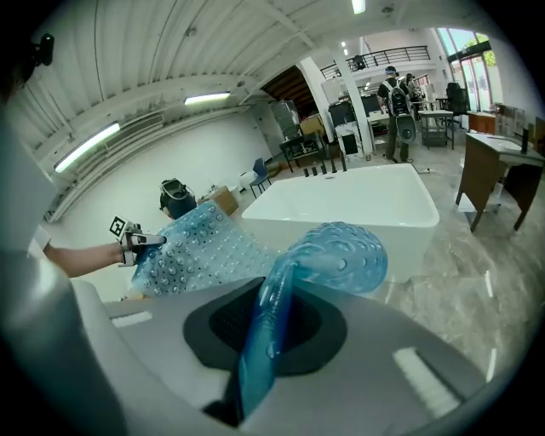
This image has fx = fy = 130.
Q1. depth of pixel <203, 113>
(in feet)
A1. 9.6

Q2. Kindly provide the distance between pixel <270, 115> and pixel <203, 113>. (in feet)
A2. 9.1

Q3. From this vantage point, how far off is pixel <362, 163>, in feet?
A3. 7.3

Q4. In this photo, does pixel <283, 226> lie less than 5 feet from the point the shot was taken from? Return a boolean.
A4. True

